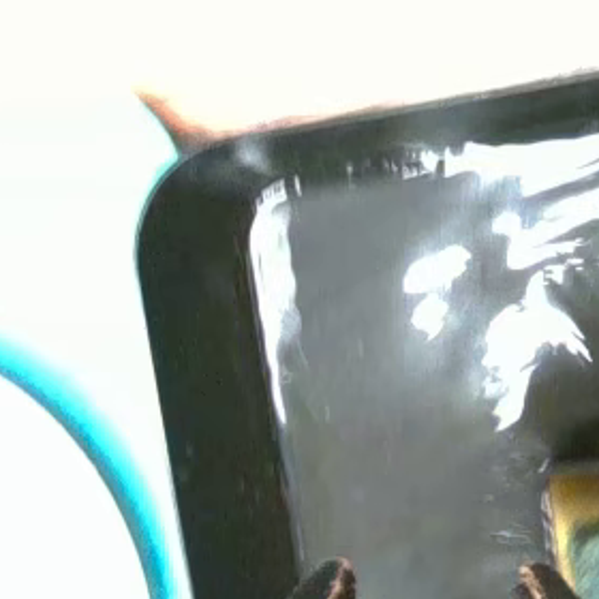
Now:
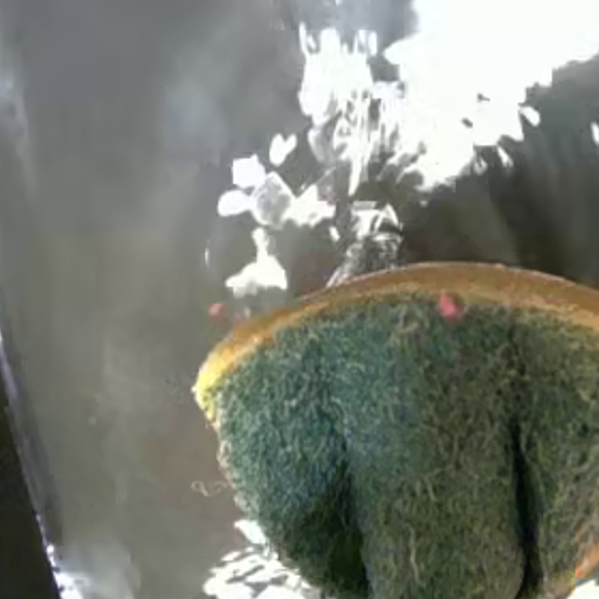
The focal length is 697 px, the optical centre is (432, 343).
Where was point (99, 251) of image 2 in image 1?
[385, 536]
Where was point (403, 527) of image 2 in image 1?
moved
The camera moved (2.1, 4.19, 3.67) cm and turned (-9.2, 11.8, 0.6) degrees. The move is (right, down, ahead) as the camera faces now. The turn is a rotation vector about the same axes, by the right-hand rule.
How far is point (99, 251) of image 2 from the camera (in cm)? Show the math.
Same point in image 1: (385, 536)
Lens distortion: small
Without the rotation = (385, 536) rotated by (9.2, -11.8, -0.6) degrees = (242, 425)
Parallax in y = 425 - 251 = 174 px
Pixels from centre = 425 - 343 = 82 px
Depth = (focal length * move down - pixels from centre * move ahead) / parallax = (697 * 4.19 - 82 * 3.67) / 174 = (2920.43 - 300.94) / 174 = 2619.49 / 174 = 15.1 cm
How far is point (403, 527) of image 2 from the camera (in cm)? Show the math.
Same point in image 1: it moved, so can't triangulate
Estimated depth: about 7.2 cm
